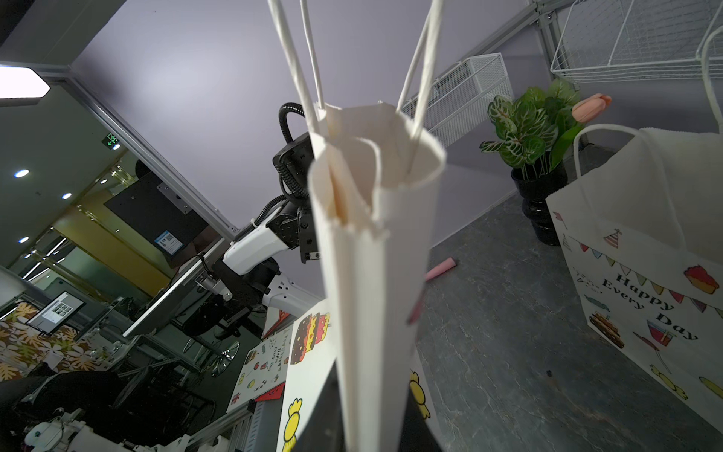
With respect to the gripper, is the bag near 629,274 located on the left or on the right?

Right

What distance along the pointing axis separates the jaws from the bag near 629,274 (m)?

0.158 m

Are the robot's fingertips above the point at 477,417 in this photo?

Yes

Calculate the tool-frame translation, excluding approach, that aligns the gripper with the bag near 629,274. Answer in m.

0.284 m to the right, then 0.082 m down

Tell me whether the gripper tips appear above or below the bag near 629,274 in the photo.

Below

